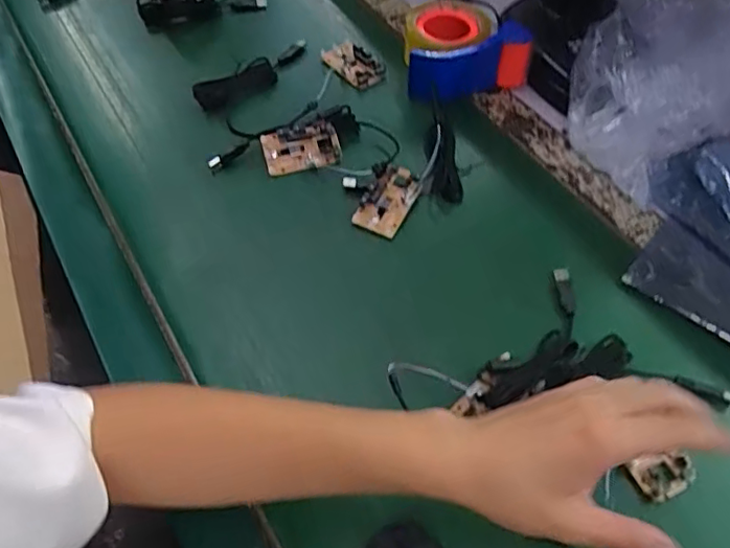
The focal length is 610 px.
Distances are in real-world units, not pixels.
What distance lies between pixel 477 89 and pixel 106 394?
54.9 centimetres

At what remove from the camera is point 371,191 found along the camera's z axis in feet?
1.997

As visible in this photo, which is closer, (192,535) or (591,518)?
(591,518)

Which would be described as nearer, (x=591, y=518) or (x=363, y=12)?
(x=591, y=518)

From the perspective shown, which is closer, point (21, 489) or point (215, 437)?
point (21, 489)

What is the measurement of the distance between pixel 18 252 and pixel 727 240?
0.714 metres

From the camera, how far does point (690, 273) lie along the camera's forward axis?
0.560 metres

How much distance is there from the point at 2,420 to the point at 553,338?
39.7 cm

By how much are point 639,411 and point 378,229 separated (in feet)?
1.038

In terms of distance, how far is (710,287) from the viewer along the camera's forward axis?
21.74 inches

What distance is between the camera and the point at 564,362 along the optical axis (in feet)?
1.599

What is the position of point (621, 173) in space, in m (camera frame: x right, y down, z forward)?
(0.269, -0.106, 0.629)

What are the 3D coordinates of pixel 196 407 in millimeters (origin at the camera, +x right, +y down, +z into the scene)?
(-101, 80, 369)

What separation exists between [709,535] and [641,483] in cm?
6.4

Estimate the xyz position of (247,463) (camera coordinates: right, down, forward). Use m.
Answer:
(-0.070, 0.113, 0.367)

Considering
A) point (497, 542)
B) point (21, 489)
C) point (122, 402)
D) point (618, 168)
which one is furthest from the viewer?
point (618, 168)

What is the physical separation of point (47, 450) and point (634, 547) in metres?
0.320

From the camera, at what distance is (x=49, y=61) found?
2.537 feet

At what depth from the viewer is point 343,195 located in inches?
24.48

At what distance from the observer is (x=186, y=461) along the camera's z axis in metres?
0.364

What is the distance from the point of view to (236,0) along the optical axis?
0.826m

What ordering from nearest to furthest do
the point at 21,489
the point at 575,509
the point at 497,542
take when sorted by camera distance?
1. the point at 21,489
2. the point at 575,509
3. the point at 497,542

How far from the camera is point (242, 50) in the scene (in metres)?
0.861
